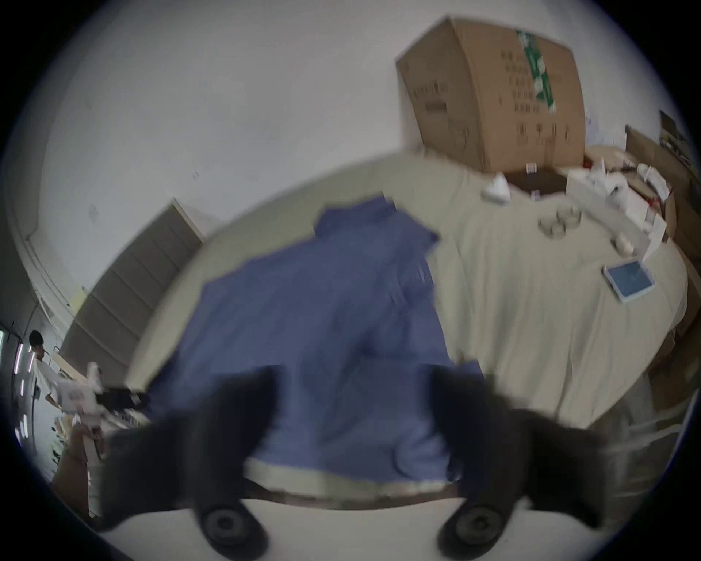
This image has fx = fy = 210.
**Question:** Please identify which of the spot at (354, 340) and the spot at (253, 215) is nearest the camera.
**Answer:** the spot at (354, 340)

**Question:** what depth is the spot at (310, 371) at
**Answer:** about 260 millimeters

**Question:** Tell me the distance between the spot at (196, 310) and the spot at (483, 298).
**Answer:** about 707 millimeters

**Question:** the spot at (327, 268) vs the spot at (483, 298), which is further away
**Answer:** the spot at (327, 268)

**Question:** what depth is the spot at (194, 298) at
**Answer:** about 586 millimeters

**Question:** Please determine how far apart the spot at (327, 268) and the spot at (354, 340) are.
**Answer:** about 176 millimeters

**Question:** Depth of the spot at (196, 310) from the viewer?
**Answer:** about 515 millimeters

